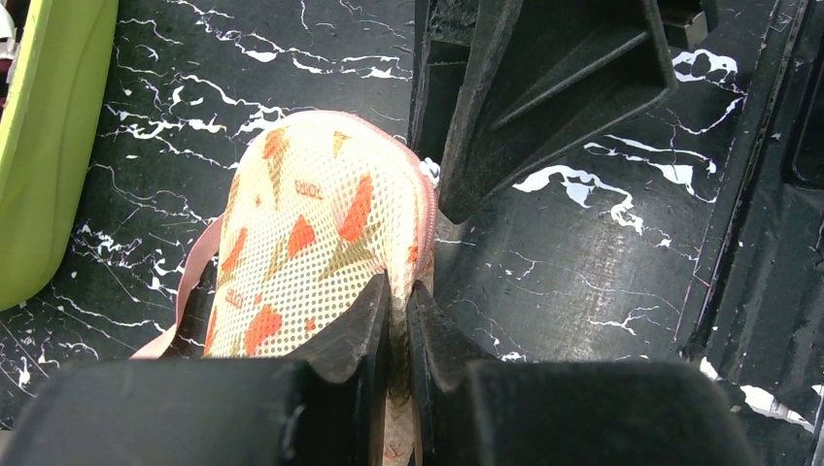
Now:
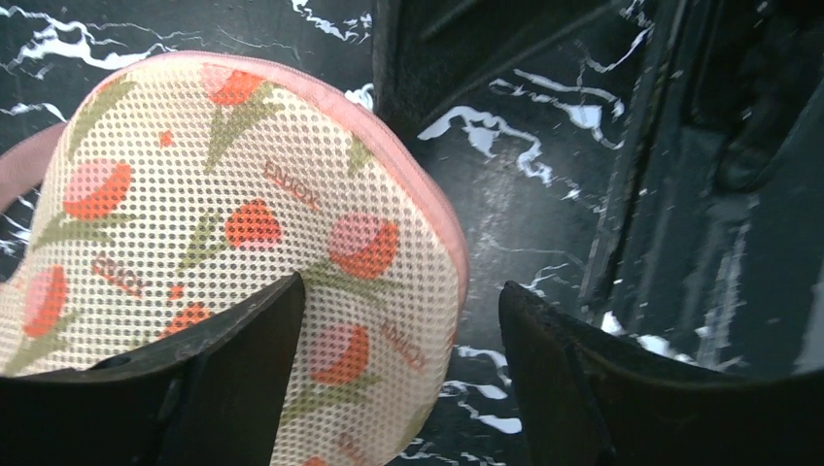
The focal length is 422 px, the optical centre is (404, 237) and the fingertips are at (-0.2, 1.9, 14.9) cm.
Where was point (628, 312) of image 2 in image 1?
[727, 359]
